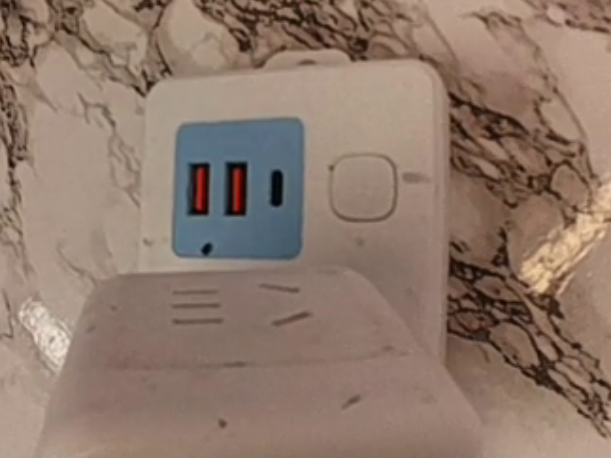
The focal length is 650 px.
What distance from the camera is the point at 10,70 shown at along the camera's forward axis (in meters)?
0.218

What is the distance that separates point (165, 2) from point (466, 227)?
0.390ft

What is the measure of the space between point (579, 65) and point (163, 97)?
0.114m

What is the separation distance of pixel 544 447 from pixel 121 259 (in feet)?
0.451

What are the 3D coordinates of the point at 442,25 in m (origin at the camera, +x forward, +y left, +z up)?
(0.176, -0.040, 0.057)

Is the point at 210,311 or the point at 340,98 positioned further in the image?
the point at 340,98

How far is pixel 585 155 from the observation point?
16.4cm

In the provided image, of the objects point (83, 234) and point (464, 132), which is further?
point (83, 234)

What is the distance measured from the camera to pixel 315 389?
74 millimetres

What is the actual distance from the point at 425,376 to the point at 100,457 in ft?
0.128

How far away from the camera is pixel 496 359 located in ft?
0.549

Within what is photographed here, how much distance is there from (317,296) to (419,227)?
0.161 ft

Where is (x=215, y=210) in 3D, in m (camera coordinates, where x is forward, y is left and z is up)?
(0.159, 0.022, 0.005)

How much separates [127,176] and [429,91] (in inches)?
3.99

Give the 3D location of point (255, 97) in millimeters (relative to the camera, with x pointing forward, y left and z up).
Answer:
(158, 12, 33)

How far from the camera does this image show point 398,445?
6.9 cm

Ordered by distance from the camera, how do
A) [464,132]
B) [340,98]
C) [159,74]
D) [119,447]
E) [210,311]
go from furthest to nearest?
[159,74], [464,132], [340,98], [210,311], [119,447]

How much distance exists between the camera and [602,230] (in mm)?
162

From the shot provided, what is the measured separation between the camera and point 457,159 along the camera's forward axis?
0.569 ft

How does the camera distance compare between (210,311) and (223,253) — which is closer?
(210,311)

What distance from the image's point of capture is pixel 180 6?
19.9 cm

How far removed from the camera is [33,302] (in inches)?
8.18

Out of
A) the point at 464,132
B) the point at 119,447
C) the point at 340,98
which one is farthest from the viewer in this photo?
the point at 464,132
